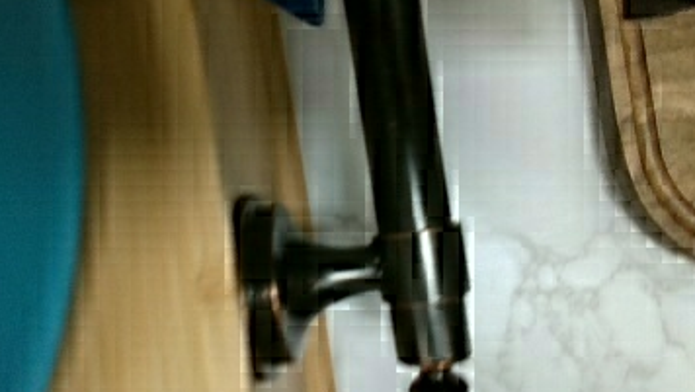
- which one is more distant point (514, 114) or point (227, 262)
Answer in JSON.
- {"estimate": "point (514, 114)"}
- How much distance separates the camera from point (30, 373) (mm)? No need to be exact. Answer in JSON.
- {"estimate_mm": 106}
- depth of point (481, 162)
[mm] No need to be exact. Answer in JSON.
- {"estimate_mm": 250}
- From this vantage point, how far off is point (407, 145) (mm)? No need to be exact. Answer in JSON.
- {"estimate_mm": 162}
